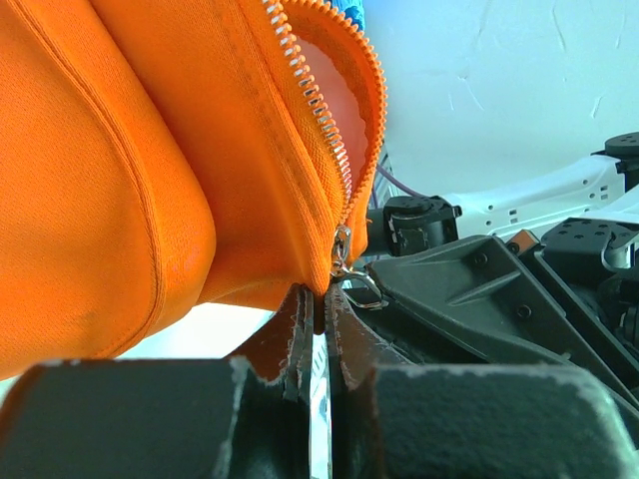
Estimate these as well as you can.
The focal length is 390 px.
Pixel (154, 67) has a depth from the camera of 4.3 inches.
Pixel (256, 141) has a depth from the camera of 4.4 inches.
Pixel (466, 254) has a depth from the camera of 7.6 inches.
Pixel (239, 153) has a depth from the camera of 4.6 inches.
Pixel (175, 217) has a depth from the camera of 4.6 inches.
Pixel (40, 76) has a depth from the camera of 3.8 inches.
